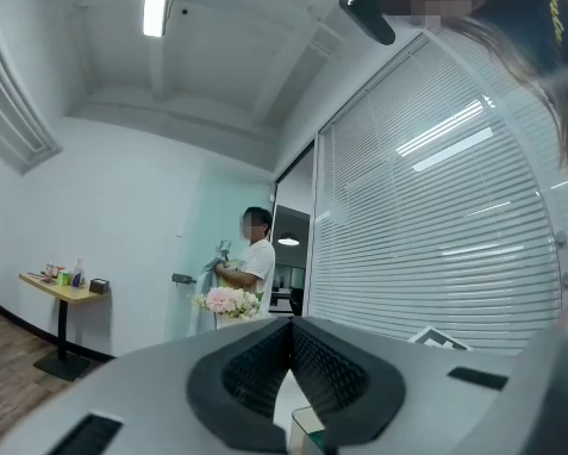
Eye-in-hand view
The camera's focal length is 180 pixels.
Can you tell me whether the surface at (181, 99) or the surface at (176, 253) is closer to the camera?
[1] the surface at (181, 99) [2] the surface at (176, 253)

2

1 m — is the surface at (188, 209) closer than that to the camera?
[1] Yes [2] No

2

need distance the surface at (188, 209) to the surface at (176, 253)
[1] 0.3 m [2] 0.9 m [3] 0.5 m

3

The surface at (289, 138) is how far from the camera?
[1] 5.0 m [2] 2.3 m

2

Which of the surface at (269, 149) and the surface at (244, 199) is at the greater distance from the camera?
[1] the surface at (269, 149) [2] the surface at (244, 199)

1

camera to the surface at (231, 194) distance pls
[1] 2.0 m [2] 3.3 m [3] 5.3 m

1

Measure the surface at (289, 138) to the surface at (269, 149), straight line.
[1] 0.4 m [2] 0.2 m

1

